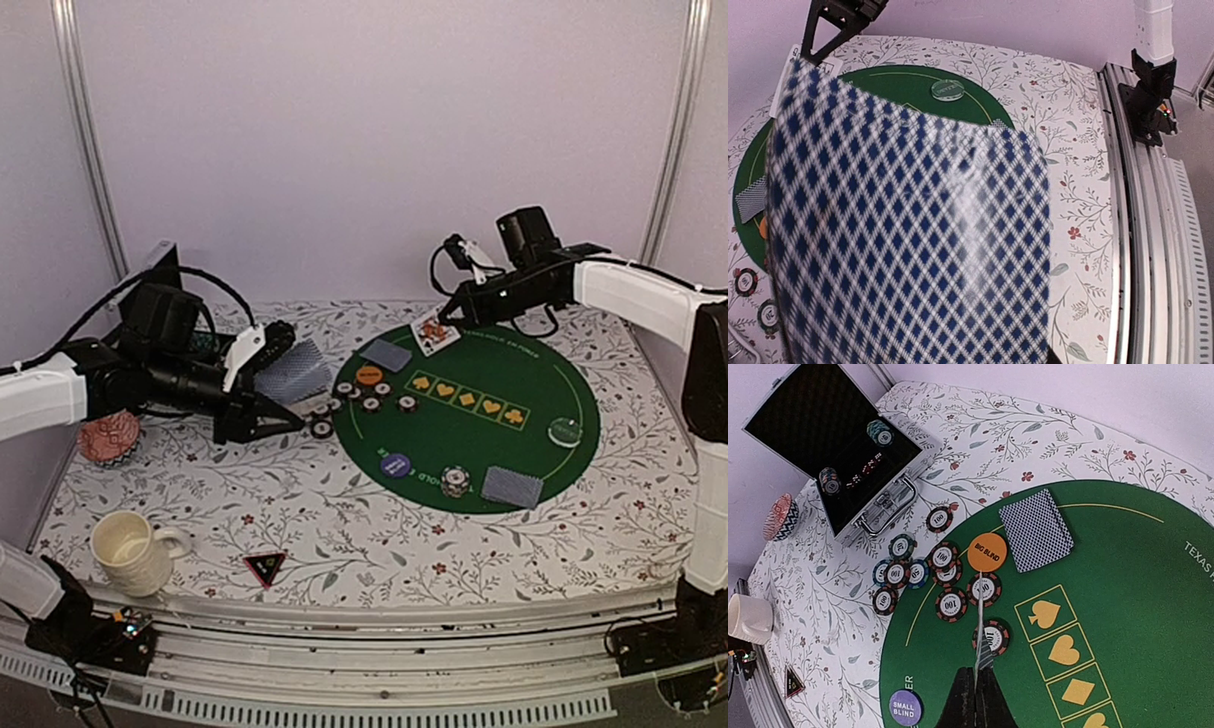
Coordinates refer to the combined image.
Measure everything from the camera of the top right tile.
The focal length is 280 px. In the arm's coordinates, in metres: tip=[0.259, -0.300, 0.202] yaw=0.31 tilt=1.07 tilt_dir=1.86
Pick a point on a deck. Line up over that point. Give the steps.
Deck: at (912, 248)
Spot straight below the gripper: (968, 337)
Gap right in the image ≈ -0.013 m
Gap up in the image ≈ 0.011 m
Image right, in the arm's axes = (cos(yaw), sin(yaw)) = (cos(0.31), sin(0.31)) = (0.952, 0.305)
Image up, in the arm's axes = (-sin(yaw), cos(yaw)) = (-0.305, 0.952)
Move = gap right · image right + gap up · image up = -0.013 · (0.952, 0.305) + 0.011 · (-0.305, 0.952) = (-0.016, 0.007) m
Target = tip + move = (0.259, -0.300) + (-0.016, 0.007) = (0.243, -0.293) m
Distance to move = √((-0.016)² + 0.007²) = 0.017 m
Lined up before moving (within 0.02 m)? 0.017 < 0.02, so yes
